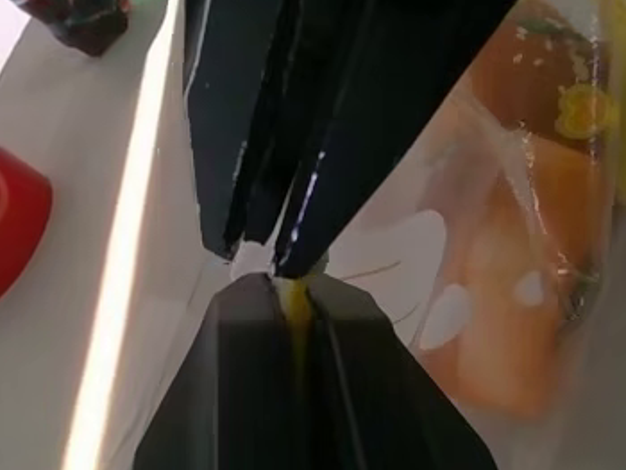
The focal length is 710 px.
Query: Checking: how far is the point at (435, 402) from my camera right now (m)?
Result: Around 0.071 meters
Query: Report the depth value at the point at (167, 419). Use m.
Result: Around 0.069 meters
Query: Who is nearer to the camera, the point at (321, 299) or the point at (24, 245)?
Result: The point at (321, 299)
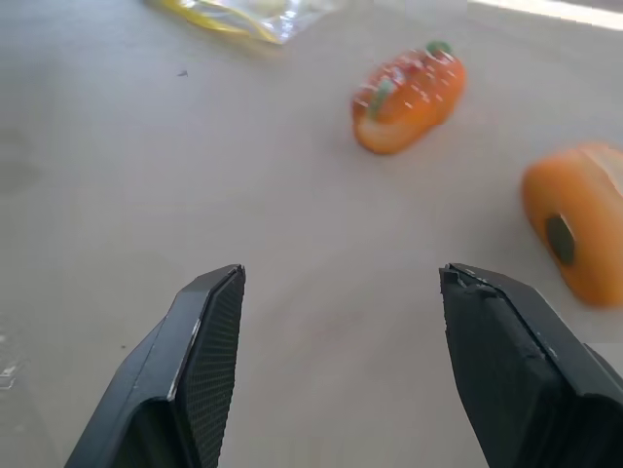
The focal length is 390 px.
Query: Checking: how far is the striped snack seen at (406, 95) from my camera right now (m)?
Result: Around 0.196 meters
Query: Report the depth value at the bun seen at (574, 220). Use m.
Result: Around 0.154 meters
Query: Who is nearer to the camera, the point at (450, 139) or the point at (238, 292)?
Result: The point at (238, 292)
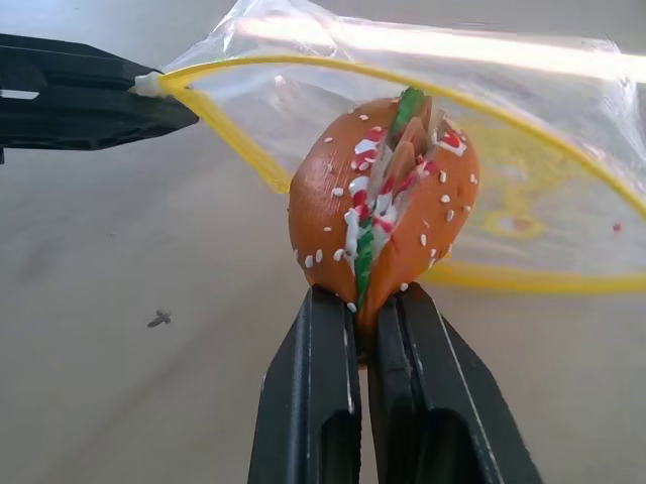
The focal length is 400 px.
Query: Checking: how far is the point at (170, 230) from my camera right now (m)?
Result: Around 0.172 meters
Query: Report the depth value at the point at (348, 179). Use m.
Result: Around 0.082 meters
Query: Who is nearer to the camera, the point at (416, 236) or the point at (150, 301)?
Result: The point at (416, 236)
